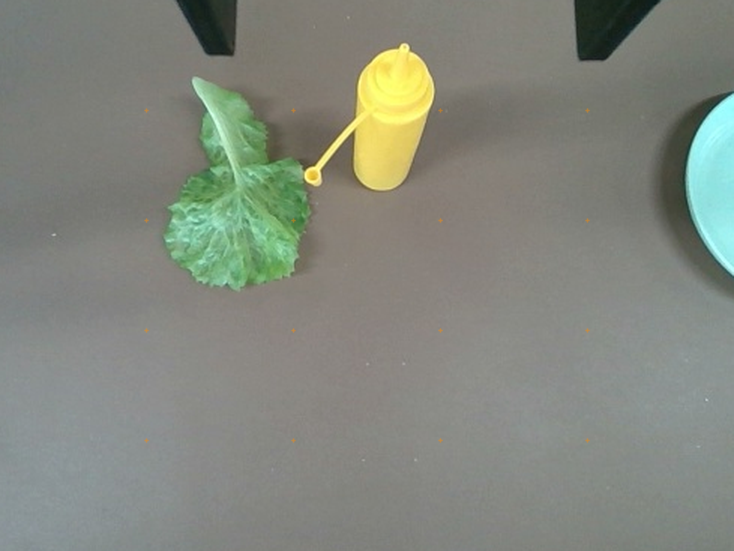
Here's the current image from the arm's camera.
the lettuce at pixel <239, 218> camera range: 458 mm
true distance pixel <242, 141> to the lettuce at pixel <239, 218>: 63 mm
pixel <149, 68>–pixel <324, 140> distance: 168 mm
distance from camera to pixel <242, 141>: 463 mm
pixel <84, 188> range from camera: 478 mm
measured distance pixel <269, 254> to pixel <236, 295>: 44 mm
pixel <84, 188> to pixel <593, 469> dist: 468 mm
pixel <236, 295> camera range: 468 mm
